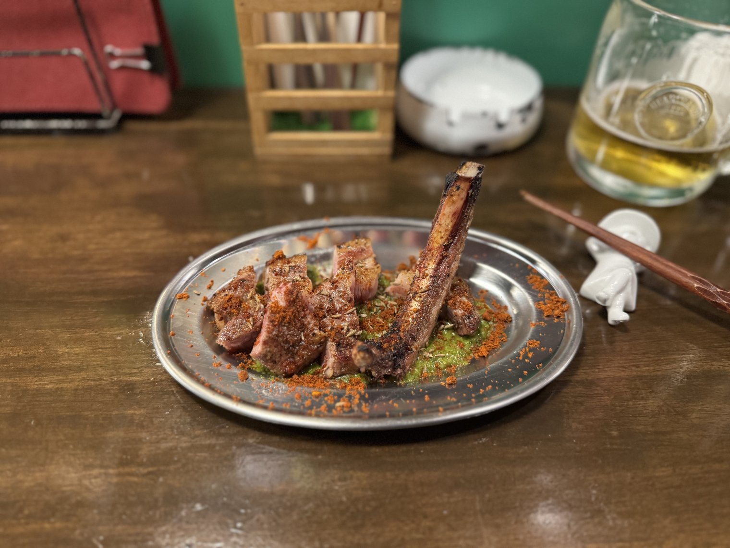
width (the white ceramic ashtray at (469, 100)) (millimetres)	108
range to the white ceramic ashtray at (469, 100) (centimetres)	49.0
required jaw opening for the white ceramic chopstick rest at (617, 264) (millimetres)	35
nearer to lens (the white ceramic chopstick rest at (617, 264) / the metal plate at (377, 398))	metal plate
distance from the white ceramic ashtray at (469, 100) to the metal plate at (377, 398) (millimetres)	270
